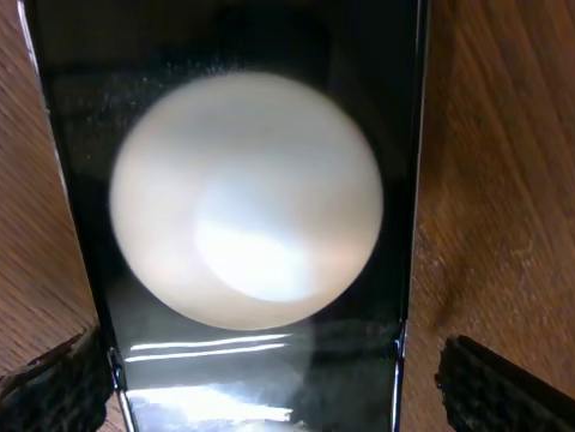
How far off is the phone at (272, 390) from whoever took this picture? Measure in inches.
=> 3.9 inches.
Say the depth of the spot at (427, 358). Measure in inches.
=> Close to 4.3 inches.
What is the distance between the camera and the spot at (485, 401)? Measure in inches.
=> Its depth is about 3.2 inches.
